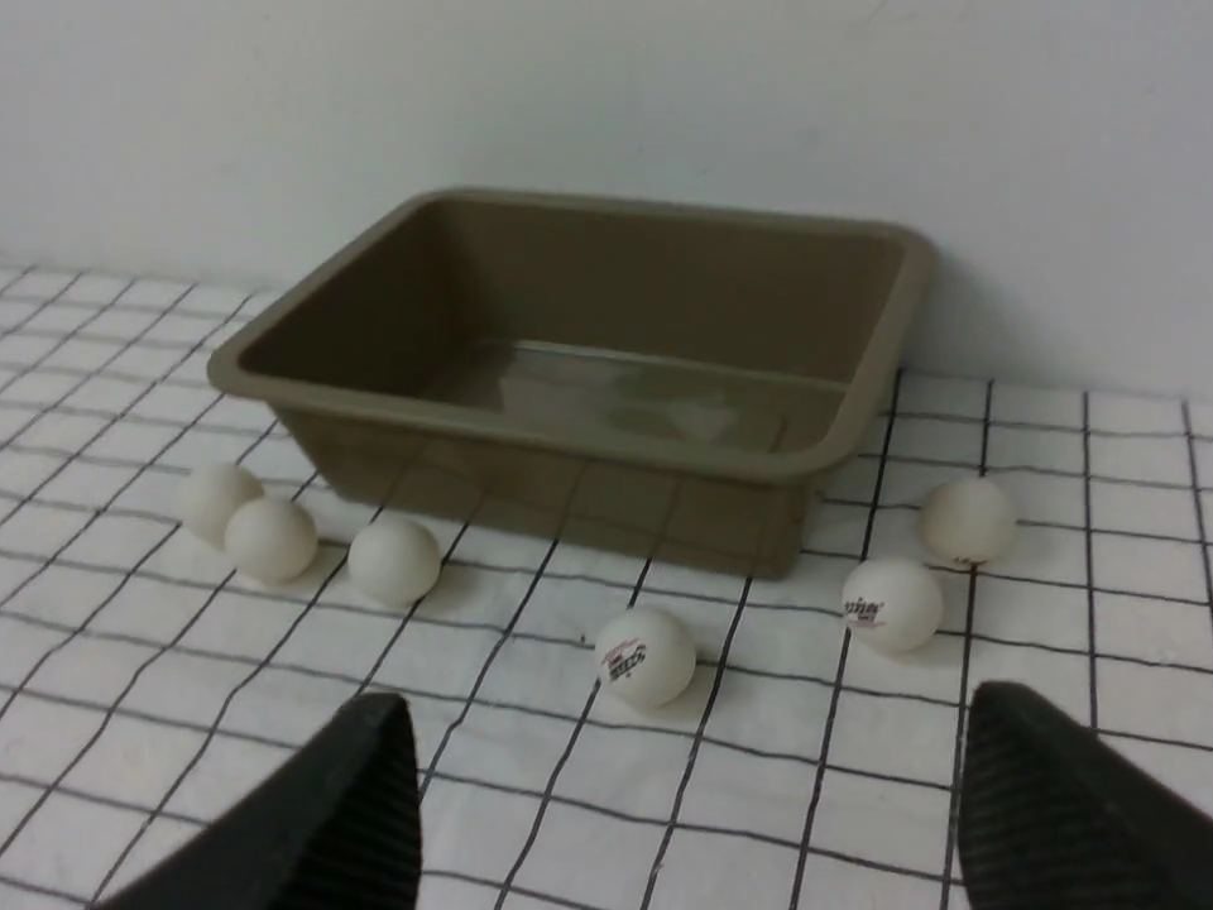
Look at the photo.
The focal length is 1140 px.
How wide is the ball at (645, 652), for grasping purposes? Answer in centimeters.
4 cm
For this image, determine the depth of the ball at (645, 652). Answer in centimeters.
43 cm
